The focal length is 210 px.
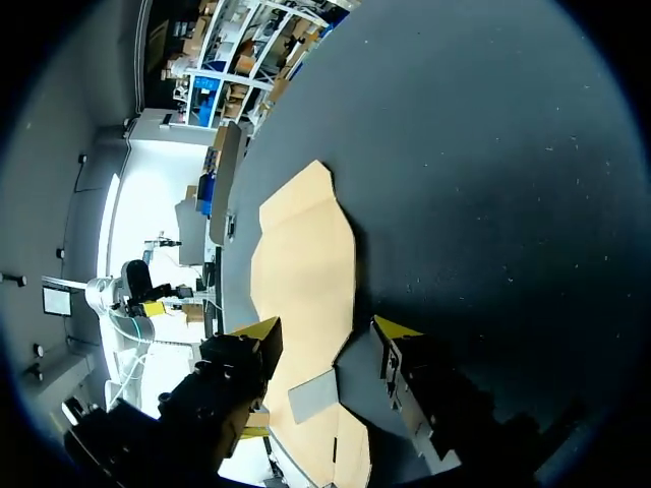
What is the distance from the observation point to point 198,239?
2.722m

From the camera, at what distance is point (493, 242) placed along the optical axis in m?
0.072

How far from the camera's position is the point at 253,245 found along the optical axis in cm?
37.5

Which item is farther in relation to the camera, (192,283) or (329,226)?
(192,283)

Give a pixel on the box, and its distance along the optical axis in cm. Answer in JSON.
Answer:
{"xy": [306, 276], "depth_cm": 19.9}

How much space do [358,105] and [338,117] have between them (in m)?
0.029

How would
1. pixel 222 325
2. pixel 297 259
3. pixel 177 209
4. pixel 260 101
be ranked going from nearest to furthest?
1. pixel 297 259
2. pixel 222 325
3. pixel 260 101
4. pixel 177 209

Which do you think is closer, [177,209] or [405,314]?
[405,314]

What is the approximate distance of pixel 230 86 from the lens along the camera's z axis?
2033 millimetres

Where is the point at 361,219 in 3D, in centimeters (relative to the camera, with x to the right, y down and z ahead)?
(2.3, -1.7, 14.5)

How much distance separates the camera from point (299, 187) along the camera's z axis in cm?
22.0

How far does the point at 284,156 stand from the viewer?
11.24 inches

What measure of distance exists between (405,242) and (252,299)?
0.302 m

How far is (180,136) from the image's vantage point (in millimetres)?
2594

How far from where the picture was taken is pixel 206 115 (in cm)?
250.6

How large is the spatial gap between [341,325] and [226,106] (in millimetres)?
3289

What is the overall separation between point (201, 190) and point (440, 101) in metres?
2.350

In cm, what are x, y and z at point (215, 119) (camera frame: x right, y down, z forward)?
(-188.1, -208.3, 276.9)
